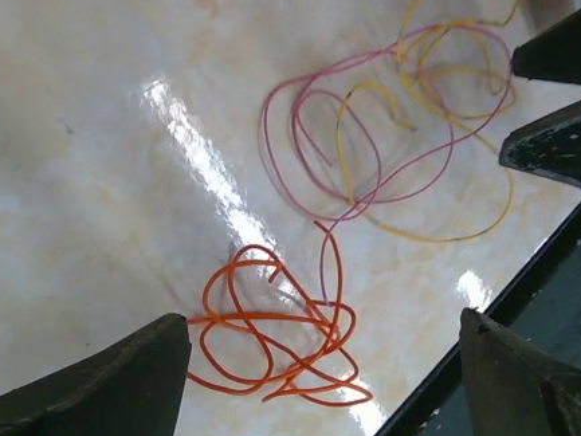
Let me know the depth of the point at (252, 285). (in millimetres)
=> 218 mm.
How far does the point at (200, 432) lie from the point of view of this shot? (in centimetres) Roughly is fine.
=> 21 cm.
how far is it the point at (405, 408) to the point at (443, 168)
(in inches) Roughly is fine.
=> 5 in.
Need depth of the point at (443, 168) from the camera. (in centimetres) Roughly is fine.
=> 27 cm.
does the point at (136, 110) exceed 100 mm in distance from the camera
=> Yes.
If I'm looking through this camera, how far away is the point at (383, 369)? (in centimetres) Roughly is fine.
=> 26 cm.
